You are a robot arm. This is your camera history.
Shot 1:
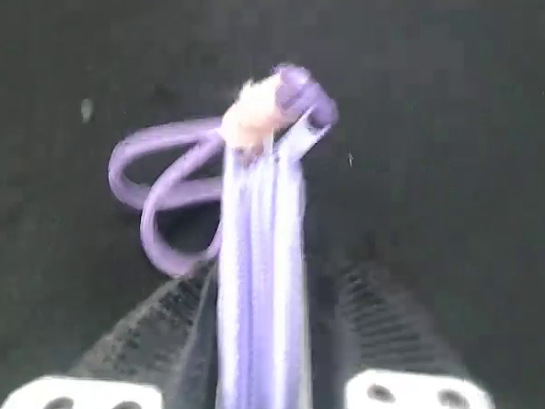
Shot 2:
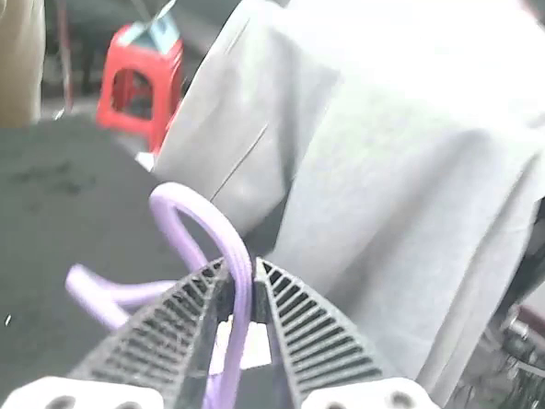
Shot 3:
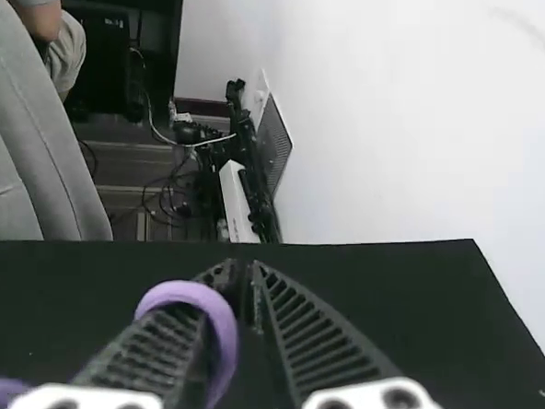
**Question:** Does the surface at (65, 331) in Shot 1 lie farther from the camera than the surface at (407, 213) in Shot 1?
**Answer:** No.

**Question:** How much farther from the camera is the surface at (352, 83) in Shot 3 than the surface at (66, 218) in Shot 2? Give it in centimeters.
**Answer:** 25.3 cm.

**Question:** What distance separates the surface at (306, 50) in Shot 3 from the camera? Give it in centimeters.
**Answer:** 92.9 cm.

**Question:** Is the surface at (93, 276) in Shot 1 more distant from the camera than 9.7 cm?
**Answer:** Yes.

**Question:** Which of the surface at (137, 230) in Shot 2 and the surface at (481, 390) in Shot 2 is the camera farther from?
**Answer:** The surface at (481, 390) in Shot 2.

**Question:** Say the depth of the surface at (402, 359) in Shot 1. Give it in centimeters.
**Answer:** 8.6 cm.

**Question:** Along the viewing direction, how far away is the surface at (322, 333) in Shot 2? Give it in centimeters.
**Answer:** 9.9 cm.

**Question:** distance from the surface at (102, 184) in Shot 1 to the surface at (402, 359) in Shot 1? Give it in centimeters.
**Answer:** 17.6 cm.

